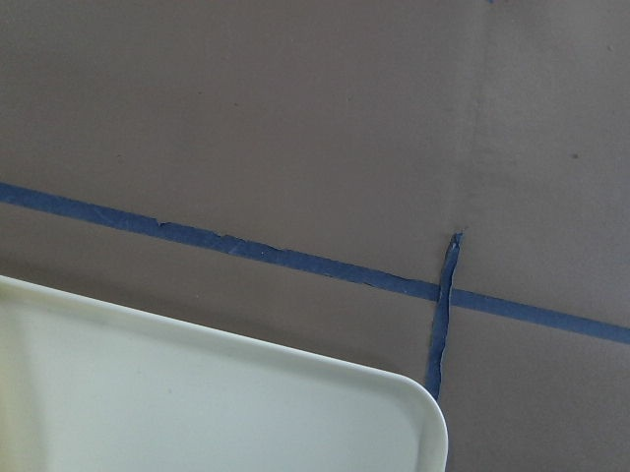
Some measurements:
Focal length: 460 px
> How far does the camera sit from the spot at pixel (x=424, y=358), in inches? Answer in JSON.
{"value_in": 10}
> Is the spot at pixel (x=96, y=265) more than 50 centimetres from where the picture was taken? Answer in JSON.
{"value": false}
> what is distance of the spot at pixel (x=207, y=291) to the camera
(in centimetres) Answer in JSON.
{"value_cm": 24}
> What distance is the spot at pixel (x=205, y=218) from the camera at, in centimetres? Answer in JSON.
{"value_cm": 25}
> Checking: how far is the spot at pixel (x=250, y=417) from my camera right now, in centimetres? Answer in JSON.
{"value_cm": 23}
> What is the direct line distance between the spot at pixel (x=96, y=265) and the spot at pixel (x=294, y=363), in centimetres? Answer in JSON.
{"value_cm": 11}
